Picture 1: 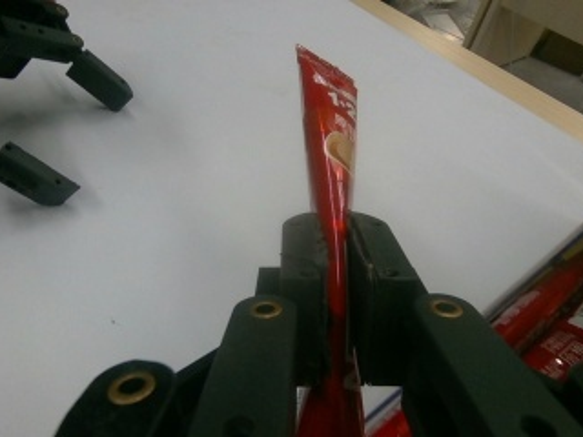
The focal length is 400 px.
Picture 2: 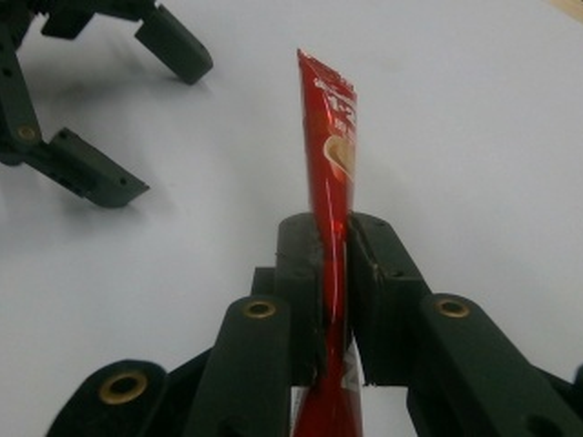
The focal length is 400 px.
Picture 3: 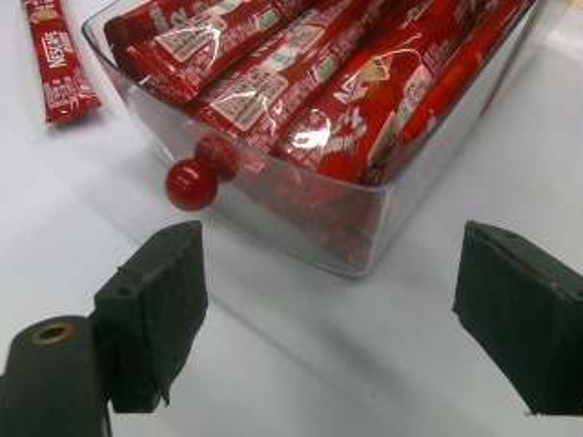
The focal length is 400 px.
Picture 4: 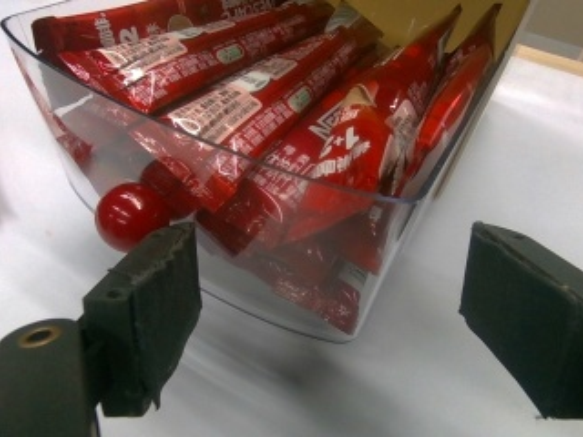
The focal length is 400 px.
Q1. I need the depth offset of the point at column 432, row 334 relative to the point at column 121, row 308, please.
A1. 8.6 centimeters

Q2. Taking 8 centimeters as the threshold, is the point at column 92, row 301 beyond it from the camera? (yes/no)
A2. no

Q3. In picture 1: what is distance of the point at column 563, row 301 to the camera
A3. 13.6 centimeters

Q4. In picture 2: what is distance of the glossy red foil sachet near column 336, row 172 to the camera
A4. 10.2 centimeters

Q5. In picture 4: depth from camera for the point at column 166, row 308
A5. 7.5 centimeters

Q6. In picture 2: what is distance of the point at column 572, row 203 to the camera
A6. 20.2 centimeters

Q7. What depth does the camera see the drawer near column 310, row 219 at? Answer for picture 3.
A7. 12.1 centimeters

